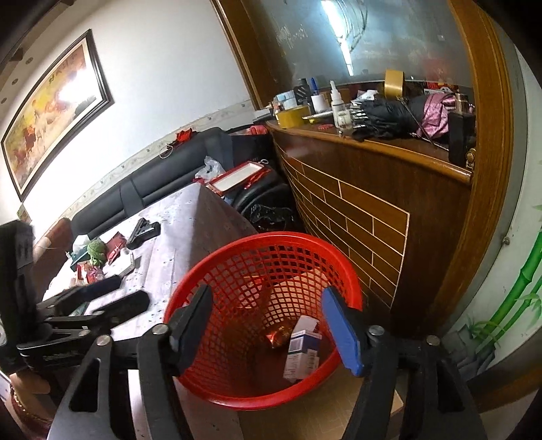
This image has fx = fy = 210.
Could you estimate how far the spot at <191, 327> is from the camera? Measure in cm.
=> About 8.4 cm
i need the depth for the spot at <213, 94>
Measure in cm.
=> About 138.3 cm
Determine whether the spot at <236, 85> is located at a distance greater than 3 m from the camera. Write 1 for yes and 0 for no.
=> 0
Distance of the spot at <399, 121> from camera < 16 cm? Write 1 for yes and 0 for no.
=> 0
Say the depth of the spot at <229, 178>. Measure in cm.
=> About 115.1 cm
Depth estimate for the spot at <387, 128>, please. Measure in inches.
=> About 10.2 in
